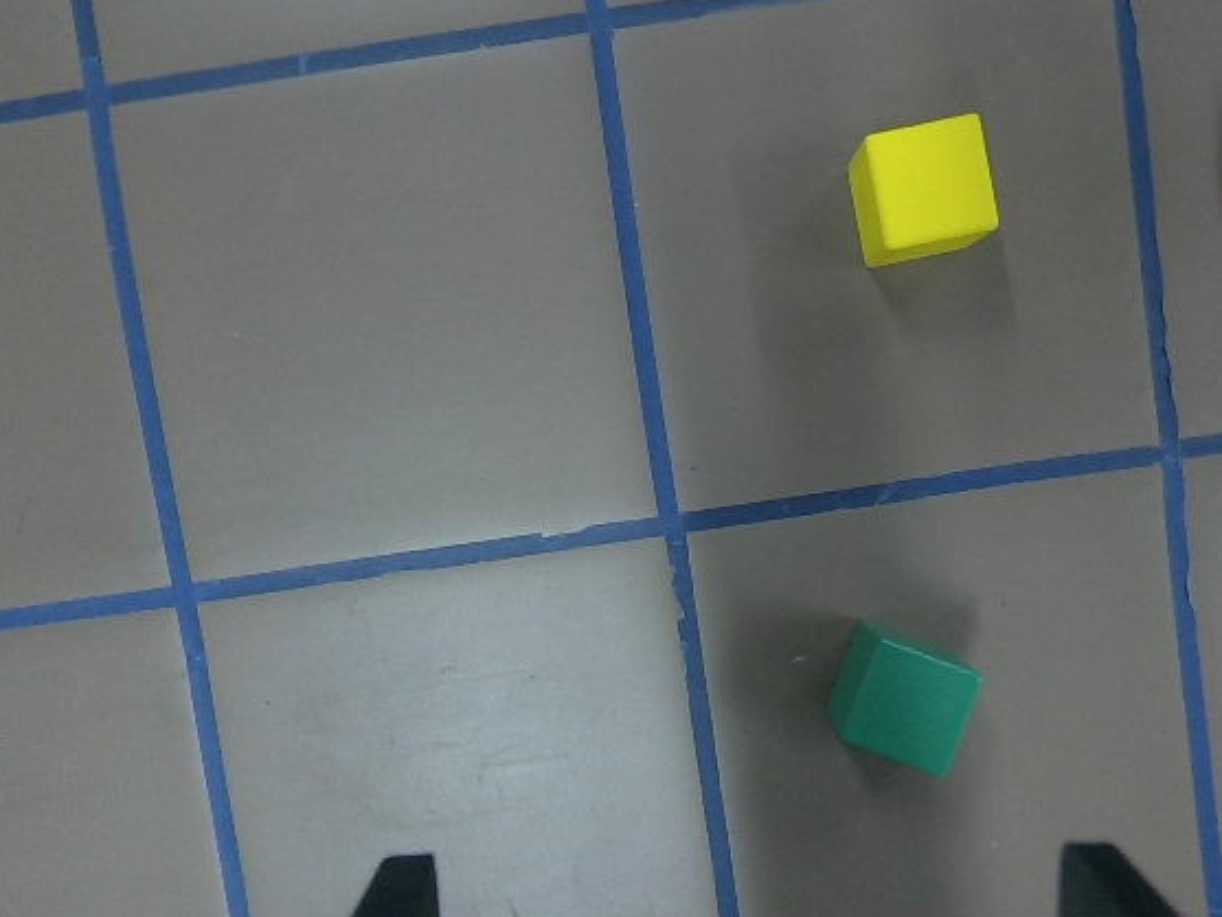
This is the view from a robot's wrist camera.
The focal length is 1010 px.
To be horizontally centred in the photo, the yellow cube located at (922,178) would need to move left.
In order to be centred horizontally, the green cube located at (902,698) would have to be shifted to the left.
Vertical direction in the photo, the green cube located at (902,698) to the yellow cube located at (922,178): up.
